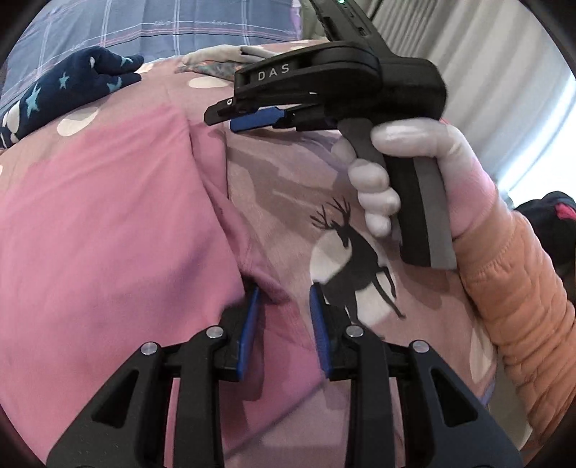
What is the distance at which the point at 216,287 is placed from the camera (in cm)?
10.8

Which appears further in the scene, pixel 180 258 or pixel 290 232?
pixel 290 232

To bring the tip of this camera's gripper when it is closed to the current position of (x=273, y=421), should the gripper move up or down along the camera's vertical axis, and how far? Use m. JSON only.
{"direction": "down", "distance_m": 0.058}

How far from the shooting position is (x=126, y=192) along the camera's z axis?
128mm

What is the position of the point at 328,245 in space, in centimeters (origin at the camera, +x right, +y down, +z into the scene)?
(2.9, 0.8, 15.0)

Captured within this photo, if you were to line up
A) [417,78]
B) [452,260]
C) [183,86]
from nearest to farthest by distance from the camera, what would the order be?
1. [417,78]
2. [452,260]
3. [183,86]

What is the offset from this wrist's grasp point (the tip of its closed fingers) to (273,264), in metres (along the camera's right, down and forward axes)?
(-0.007, -0.017, 0.002)

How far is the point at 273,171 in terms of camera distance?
175 millimetres

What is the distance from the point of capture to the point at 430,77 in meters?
0.069

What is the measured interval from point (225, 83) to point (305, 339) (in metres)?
0.319

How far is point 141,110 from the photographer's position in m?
0.189

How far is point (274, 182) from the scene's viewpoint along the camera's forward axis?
0.554 ft

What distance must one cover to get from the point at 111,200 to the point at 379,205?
17.9 centimetres

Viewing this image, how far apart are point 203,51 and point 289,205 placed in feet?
1.150

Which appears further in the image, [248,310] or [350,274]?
[350,274]

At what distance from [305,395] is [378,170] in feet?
0.416

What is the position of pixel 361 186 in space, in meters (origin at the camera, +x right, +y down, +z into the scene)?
(0.044, -0.027, 0.120)

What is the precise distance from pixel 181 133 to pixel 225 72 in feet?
0.546

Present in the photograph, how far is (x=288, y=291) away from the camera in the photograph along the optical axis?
0.410 feet

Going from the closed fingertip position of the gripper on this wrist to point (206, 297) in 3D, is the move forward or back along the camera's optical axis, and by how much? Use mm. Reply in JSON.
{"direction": "back", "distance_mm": 25}

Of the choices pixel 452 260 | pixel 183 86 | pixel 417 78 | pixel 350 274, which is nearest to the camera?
pixel 417 78

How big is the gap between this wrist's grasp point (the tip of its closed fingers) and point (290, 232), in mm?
40

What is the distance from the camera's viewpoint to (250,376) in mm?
92

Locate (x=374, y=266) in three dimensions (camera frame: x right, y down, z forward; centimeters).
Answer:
(6.4, 2.3, 15.1)

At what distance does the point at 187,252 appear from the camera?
0.115m

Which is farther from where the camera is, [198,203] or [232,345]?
[198,203]

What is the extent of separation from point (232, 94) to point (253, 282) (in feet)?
0.783
